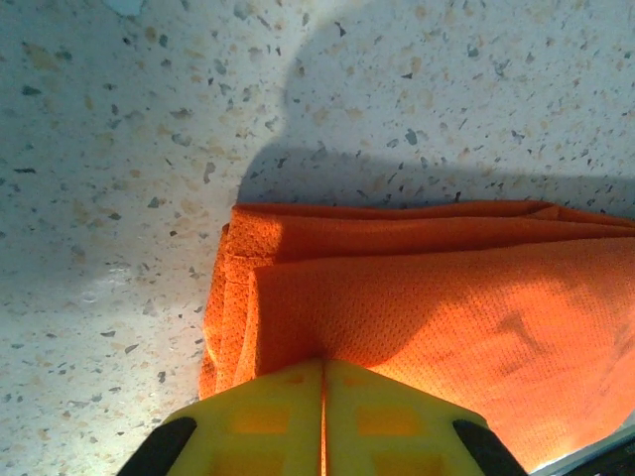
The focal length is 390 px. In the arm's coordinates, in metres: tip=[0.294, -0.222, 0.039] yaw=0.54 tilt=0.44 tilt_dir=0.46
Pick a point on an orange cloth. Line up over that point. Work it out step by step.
Orange cloth: at (494, 306)
Going straight down, the gripper lands at: (283, 310)
Gap right in the image ~ 0.049 m
Gap up in the image ~ 0.008 m
Image right, in the arm's axes = (cos(yaw), sin(yaw)) = (cos(0.54), sin(0.54)) = (0.858, 0.514)
Image up, in the arm's axes = (-sin(yaw), cos(yaw)) = (-0.514, 0.858)
Move = gap right * image right + gap up * image up = 0.049 * (0.858, 0.514) + 0.008 * (-0.514, 0.858) = (0.038, 0.032) m
New position = tip + move = (0.294, -0.222) + (0.038, 0.032) = (0.332, -0.190) m
Distance to move = sqrt(0.038**2 + 0.032**2) = 0.050 m
Already lined up (within 0.02 m)? 0.050 >= 0.02, so no
